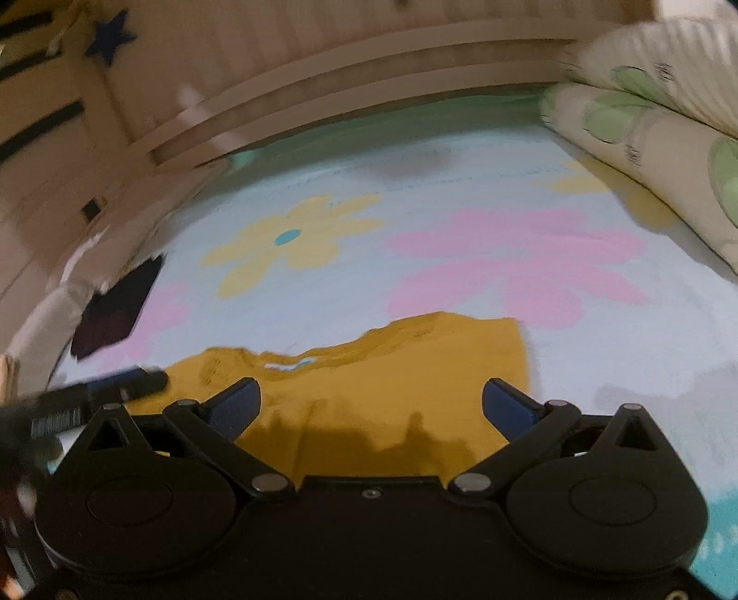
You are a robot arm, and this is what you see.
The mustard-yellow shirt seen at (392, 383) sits 27.6 centimeters from the camera.
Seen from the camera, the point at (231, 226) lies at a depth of 65.3 centimeters.
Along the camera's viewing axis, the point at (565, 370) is 24.2 centimeters out.
